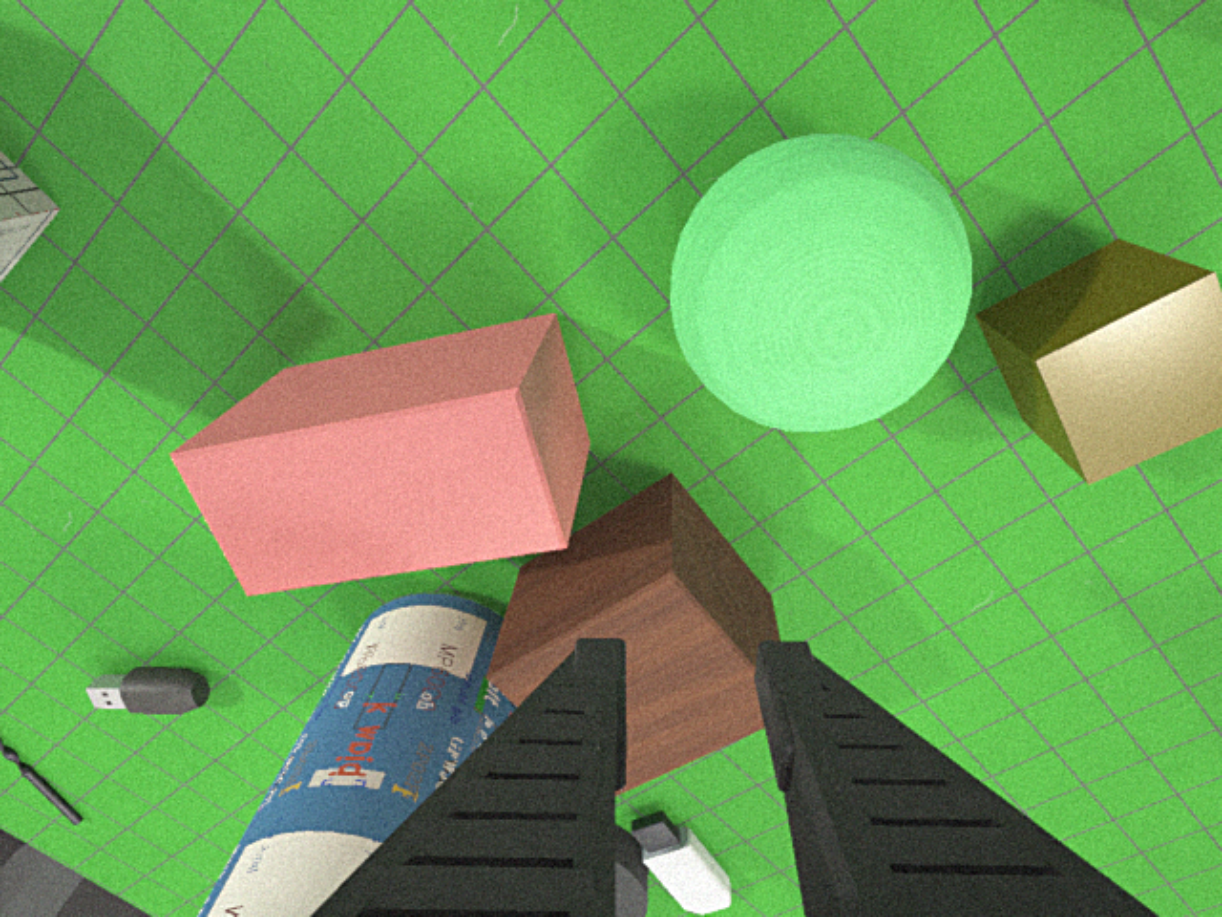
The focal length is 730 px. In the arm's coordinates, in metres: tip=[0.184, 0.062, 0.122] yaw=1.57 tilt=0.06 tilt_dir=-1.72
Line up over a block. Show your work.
Block: pixel (663, 616)
Where the gripper would land: (681, 396)
Gap right in the picture ≈ -0.002 m
Gap up in the picture ≈ -0.031 m
Picture right, in the arm's axes = (cos(yaw), sin(yaw)) = (cos(1.57), sin(1.57)) = (0.001, 1.000)
Picture up, in the arm's axes = (-sin(yaw), cos(yaw)) = (-1.000, 0.001)
Move = gap right × picture right + gap up × picture up = -0.002 × (0.001, 1.000) + (-0.031) × (-1.000, 0.001) = (0.031, -0.002) m
New position = tip + move = (0.184, 0.062) + (0.031, -0.002) = (0.215, 0.060) m
Distance to move = √(0.031² + (-0.002)²) = 0.031 m
Lined up before the move (within 0.02 m)? 0.031 ≥ 0.02, so no
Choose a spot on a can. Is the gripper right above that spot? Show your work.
Can: pixel (369, 753)
Where the gripper would land: (681, 396)
Gap right in the picture ≈ -0.062 m
Gap up in the picture ≈ -0.059 m
Picture right, in the arm's axes = (cos(yaw), sin(yaw)) = (cos(1.57), sin(1.57)) = (0.001, 1.000)
Picture up, in the arm's axes = (-sin(yaw), cos(yaw)) = (-1.000, 0.001)
Move = gap right × picture right + gap up × picture up = -0.062 × (0.001, 1.000) + (-0.059) × (-1.000, 0.001) = (0.059, -0.062) m
New position = tip + move = (0.184, 0.062) + (0.059, -0.062) = (0.243, 0.000) m
Distance to move = √(0.059² + (-0.062)²) = 0.086 m
Lined up (within 0.02 m)? 0.086 ≥ 0.02, so no
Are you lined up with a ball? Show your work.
Ball: pixel (820, 283)
Where the gripper would land: (681, 396)
Gap right in the picture ≈ 0.018 m
Gap up in the picture ≈ 0.039 m
Picture right, in the arm's axes = (cos(yaw), sin(yaw)) = (cos(1.57), sin(1.57)) = (0.001, 1.000)
Picture up, in the arm's axes = (-sin(yaw), cos(yaw)) = (-1.000, 0.001)
Move = gap right × picture right + gap up × picture up = 0.018 × (0.001, 1.000) + 0.039 × (-1.000, 0.001) = (-0.039, 0.018) m
New position = tip + move = (0.184, 0.062) + (-0.039, 0.018) = (0.145, 0.080) m
Distance to move = √((-0.039)² + 0.018²) = 0.043 m
Lined up (within 0.02 m)? 0.043 ≥ 0.02, so no
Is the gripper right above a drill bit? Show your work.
Drill bit: pixel (41, 786)
Where the gripper would land: (681, 396)
Gap right in the picture ≈ -0.213 m
Gap up in the picture ≈ -0.153 m
Picture right, in the arm's axes = (cos(yaw), sin(yaw)) = (cos(1.57), sin(1.57)) = (0.001, 1.000)
Picture up, in the arm's axes = (-sin(yaw), cos(yaw)) = (-1.000, 0.001)
Move = gap right × picture right + gap up × picture up = -0.213 × (0.001, 1.000) + (-0.153) × (-1.000, 0.001) = (0.153, -0.213) m
New position = tip + move = (0.184, 0.062) + (0.153, -0.213) = (0.337, -0.151) m
Distance to move = √(0.153² + (-0.213)²) = 0.262 m
Lined up (within 0.02 m)? 0.262 ≥ 0.02, so no
